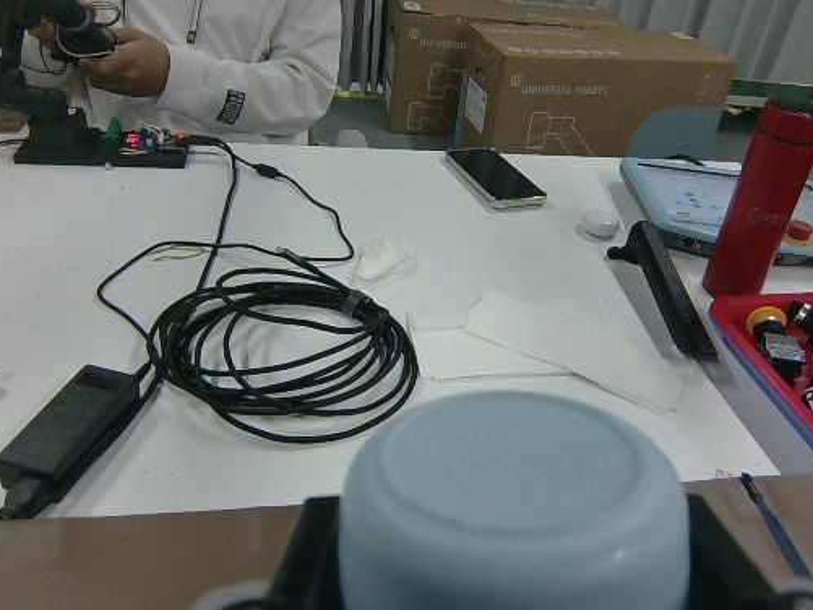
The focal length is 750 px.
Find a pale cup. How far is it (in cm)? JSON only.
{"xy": [516, 505], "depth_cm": 11.4}
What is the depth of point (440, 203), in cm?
95.2
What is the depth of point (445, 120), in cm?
302.9
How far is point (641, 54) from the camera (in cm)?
267.7
